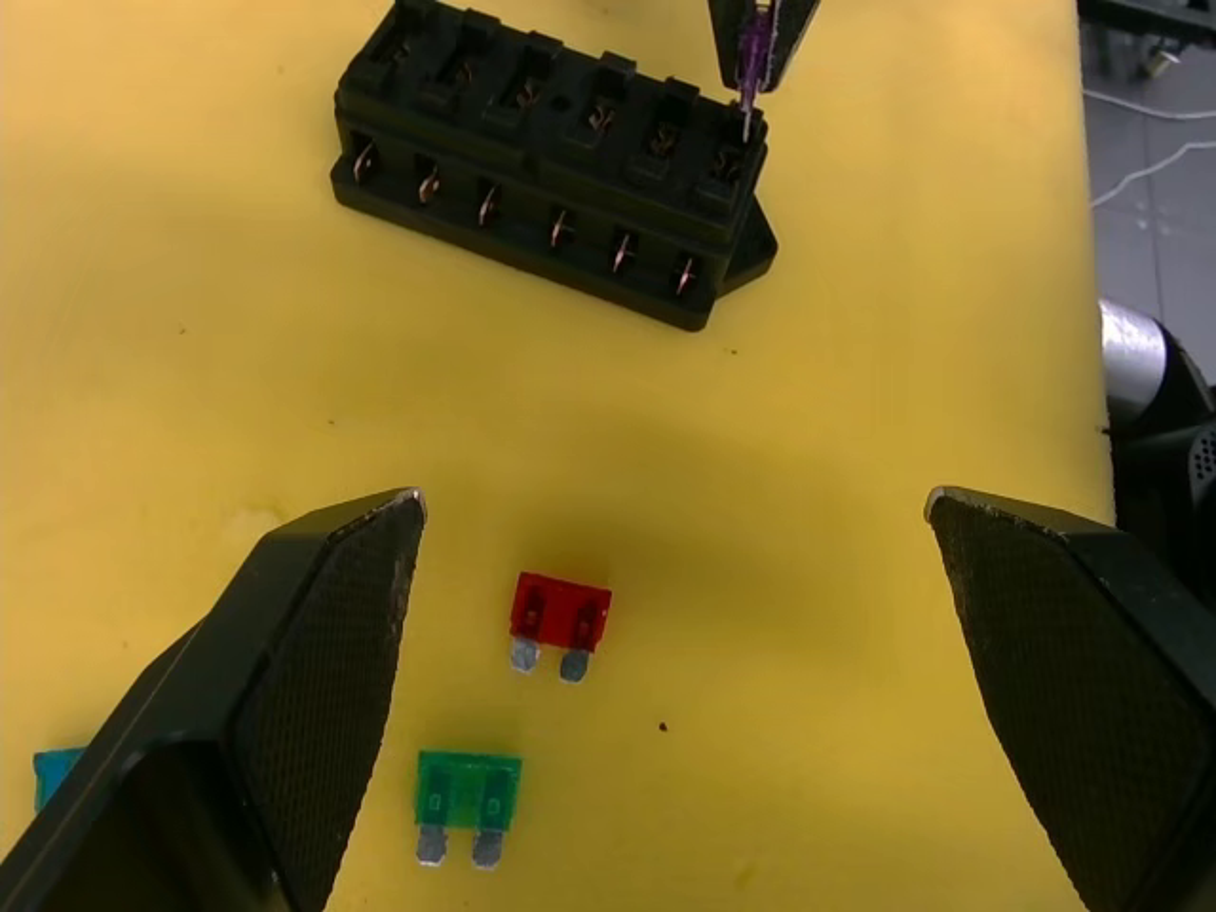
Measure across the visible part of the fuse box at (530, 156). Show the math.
Physical size ~ 10.0 cm
Edges: (335, 103), (768, 221)
Apparent size = sqrt((768 - 335)**2 + (221 - 103)**2) = 449 px
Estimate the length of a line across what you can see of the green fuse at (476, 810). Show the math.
Physical size ~ 1.7 cm
Edges: (414, 806), (515, 813)
Apparent size = sqrt((515 - 414)**2 + (813 - 806)**2) = 101 px
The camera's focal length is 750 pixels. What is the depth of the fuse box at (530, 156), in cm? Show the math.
Depth = focal length * physical size / apparent size = 750 * 10.0 / 449 = 16.7 cm
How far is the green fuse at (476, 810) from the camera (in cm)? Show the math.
Depth = focal length * physical size / apparent size = 750 * 1.7 / 101 = 12.6 cm
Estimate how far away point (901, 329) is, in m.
0.179
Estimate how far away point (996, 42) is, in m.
0.227
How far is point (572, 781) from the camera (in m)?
0.133
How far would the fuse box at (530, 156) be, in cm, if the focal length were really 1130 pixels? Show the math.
Depth = focal length * physical size / apparent size = 1130 * 10.0 / 449 = 25.2 cm
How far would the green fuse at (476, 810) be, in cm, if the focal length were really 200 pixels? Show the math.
Depth = focal length * physical size / apparent size = 200 * 1.7 / 101 = 3.4 cm
